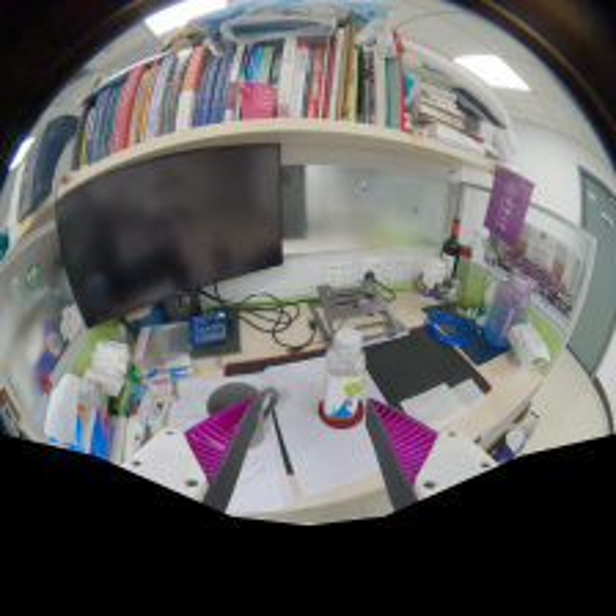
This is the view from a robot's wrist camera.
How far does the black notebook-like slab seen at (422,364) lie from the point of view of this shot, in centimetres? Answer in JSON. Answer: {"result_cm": 51.4}
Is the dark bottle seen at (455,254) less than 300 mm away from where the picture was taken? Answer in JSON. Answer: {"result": false}
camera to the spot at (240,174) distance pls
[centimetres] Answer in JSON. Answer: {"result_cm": 45.7}
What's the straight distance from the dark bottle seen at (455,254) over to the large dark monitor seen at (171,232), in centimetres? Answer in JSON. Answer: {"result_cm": 86.2}
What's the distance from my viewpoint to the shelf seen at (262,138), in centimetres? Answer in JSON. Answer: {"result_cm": 38.7}
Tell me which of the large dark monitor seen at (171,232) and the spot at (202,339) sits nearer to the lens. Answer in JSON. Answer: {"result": "large dark monitor seen at (171,232)"}
